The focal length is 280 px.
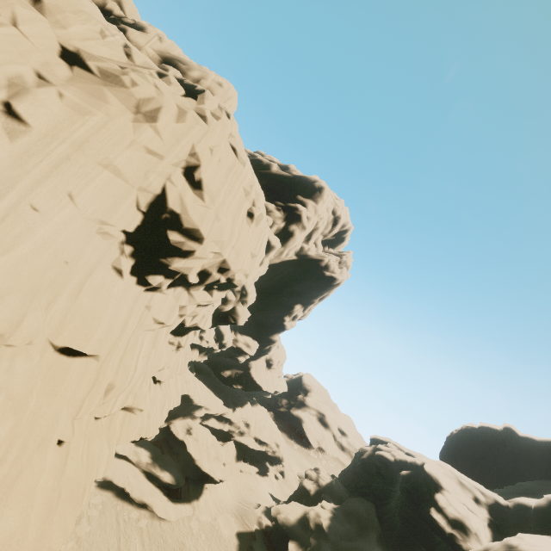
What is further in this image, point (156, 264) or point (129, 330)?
point (156, 264)

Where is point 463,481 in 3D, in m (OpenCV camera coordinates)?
(23.02, 25.24, 33.72)

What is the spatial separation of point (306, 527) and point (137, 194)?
38876mm

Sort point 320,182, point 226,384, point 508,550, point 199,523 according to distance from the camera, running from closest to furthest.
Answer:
point 508,550 < point 199,523 < point 320,182 < point 226,384

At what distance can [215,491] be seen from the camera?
37.1m

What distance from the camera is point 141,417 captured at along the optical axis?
14156mm

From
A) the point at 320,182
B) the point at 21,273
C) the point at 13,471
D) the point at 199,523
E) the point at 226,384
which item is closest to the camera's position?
the point at 13,471

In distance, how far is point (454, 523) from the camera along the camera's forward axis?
2800cm

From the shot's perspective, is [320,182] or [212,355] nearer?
[320,182]

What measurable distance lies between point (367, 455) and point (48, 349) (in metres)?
50.3

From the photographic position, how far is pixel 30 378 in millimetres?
6957

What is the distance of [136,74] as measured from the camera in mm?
13133

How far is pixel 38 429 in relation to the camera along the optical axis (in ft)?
25.3

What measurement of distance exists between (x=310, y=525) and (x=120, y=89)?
4243cm

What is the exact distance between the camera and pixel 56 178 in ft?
29.0

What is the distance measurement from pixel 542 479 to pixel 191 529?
163ft

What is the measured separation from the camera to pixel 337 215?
147ft

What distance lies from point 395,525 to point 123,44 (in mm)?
51847

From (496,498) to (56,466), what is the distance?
4732cm

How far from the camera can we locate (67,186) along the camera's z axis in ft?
30.4

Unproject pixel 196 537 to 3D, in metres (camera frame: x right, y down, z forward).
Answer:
(-8.16, 27.15, 28.53)

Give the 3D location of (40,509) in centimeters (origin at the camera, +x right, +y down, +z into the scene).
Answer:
(-587, 583, 687)

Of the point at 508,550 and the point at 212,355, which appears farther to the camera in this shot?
the point at 212,355
